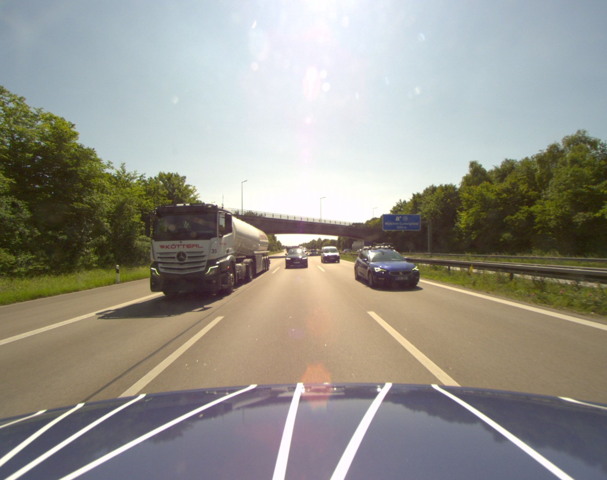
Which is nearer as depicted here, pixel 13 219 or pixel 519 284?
pixel 519 284

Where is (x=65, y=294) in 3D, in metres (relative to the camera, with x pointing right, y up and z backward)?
(-10.36, -2.39, -11.15)

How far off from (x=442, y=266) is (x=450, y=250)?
4276cm

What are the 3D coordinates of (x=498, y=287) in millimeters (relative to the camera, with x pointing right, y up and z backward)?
(6775, -1677, -9154)

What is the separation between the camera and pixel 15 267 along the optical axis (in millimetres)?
12789

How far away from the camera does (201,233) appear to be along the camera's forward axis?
33.7 feet

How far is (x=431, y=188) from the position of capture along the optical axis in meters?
62.9

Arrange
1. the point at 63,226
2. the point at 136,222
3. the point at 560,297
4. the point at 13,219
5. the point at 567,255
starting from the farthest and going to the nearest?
the point at 567,255, the point at 136,222, the point at 63,226, the point at 13,219, the point at 560,297

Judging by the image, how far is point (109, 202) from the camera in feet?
60.7

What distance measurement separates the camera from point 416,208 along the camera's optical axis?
6490 cm

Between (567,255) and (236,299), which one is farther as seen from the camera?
(567,255)

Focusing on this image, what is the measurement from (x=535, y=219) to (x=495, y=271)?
107ft

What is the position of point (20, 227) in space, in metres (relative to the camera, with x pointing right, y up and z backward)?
(-14.28, 0.63, -13.10)

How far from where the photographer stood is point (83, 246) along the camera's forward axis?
657 inches

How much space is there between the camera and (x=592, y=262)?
23044 millimetres

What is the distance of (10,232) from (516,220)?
161 ft

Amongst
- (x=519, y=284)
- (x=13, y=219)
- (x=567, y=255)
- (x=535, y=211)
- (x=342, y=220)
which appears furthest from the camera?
(x=342, y=220)

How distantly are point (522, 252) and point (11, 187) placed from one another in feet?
163

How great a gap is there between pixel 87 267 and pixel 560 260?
132 feet

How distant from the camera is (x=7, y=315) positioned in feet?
25.1

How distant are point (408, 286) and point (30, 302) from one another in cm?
1461

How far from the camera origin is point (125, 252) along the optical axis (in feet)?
68.4
